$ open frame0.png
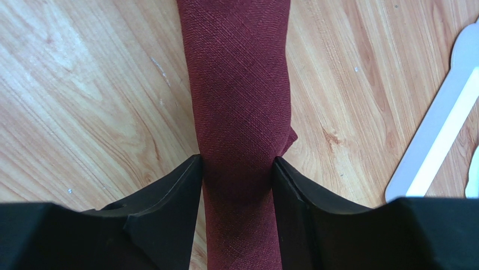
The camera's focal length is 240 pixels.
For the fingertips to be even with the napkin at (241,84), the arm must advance 1.5 centimetres.
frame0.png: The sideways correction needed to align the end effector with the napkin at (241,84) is 0.3 centimetres right.
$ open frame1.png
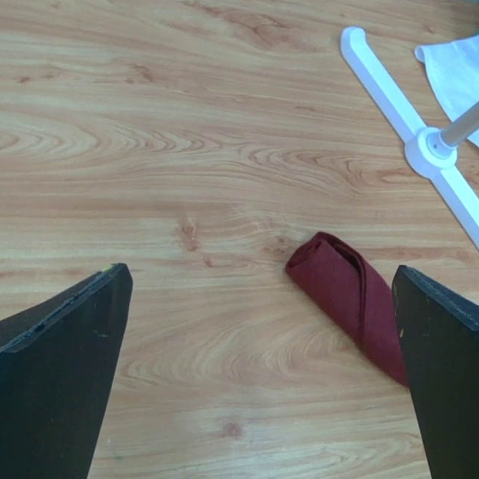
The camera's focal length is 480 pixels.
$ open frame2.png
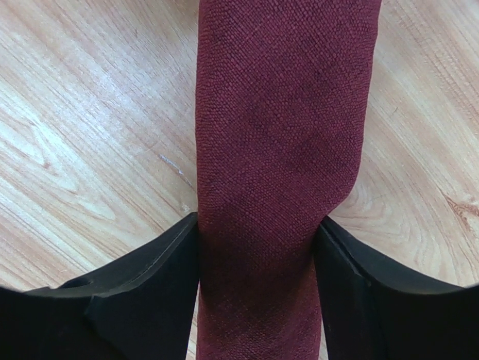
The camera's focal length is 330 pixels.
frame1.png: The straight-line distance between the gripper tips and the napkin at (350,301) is 30.3 centimetres.
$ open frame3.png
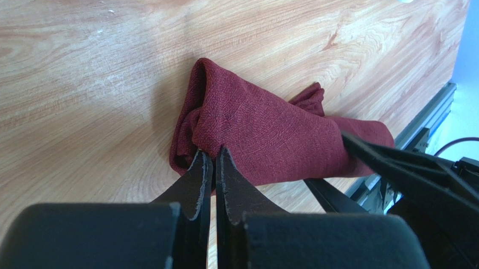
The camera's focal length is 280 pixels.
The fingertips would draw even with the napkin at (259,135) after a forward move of 1.6 centimetres.
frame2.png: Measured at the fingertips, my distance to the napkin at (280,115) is 5.4 centimetres.
